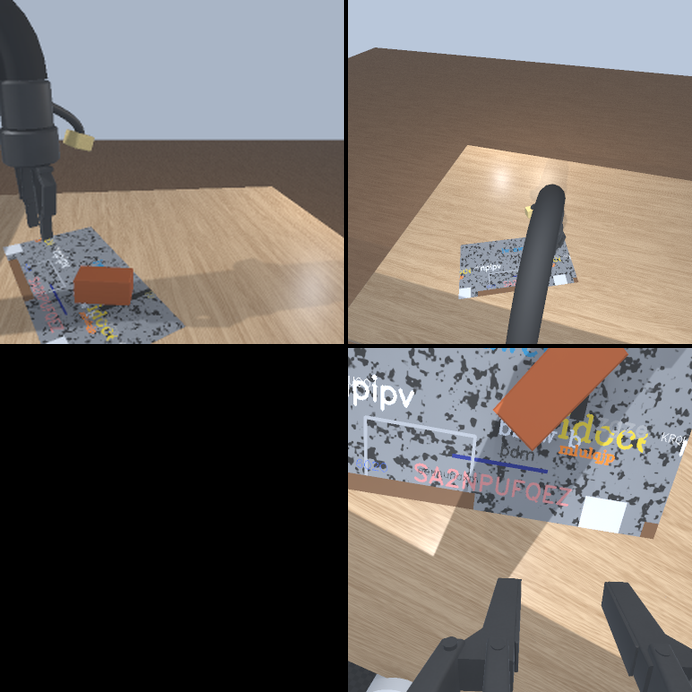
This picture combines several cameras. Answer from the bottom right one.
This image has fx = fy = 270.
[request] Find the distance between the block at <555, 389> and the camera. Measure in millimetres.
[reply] 206 mm
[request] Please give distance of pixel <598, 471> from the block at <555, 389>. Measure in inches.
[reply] 3.9 in
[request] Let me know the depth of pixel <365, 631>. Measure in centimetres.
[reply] 34.3 cm
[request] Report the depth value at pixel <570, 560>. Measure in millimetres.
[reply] 306 mm
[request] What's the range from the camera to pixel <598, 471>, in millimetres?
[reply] 273 mm
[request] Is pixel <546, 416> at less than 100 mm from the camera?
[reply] No
